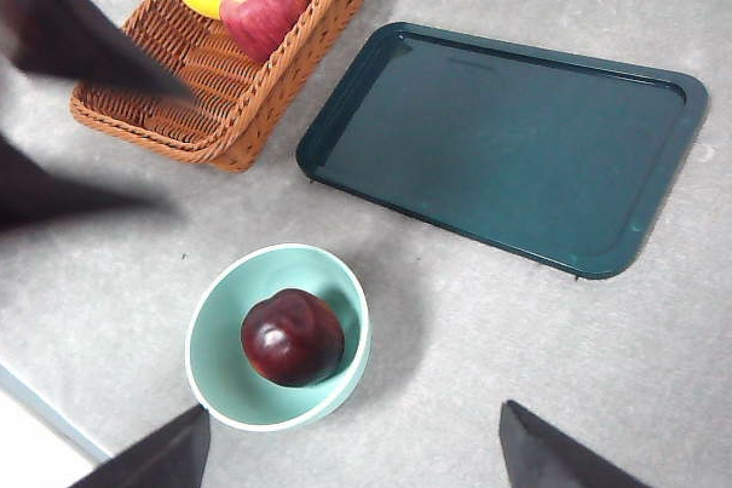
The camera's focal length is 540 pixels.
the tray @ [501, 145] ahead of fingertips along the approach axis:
30.3 centimeters
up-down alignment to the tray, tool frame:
2.5 centimeters up
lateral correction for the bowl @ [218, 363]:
left
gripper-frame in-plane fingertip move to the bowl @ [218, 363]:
8.5 centimeters left, then 9.4 centimeters down
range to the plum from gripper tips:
18.6 centimeters
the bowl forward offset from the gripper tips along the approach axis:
19.5 centimeters
